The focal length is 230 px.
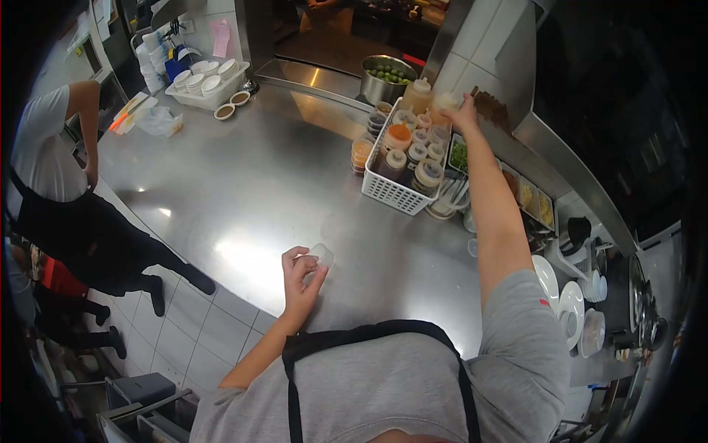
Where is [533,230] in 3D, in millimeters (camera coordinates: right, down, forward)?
(559, 19, 540)

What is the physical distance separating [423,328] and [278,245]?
1.130 feet

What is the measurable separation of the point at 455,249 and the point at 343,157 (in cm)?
38.9

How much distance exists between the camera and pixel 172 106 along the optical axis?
1.868 feet

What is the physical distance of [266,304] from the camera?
0.43 m

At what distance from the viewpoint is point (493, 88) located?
402 mm

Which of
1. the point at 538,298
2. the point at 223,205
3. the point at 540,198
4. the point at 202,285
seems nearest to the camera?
the point at 538,298

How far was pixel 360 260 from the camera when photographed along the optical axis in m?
0.50

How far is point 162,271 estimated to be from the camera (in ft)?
3.58

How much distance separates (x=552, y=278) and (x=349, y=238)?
0.67 meters

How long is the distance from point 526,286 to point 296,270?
33.0 centimetres

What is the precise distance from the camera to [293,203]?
0.52m

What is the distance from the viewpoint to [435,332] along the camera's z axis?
24.8 cm

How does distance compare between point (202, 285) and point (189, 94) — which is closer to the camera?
point (189, 94)

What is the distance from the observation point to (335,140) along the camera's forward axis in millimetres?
618

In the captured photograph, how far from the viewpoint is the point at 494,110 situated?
0.45m

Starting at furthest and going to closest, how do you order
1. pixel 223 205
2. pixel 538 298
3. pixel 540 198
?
1. pixel 540 198
2. pixel 223 205
3. pixel 538 298

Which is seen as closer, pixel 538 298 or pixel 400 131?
pixel 538 298

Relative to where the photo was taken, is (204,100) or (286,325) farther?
(204,100)

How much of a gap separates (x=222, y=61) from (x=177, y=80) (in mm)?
184

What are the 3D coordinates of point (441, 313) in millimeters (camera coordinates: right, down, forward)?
(209, 211, 484)

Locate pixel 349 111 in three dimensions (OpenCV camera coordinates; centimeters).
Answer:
(-1.4, -38.0, 69.7)

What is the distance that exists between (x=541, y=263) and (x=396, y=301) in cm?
48.0
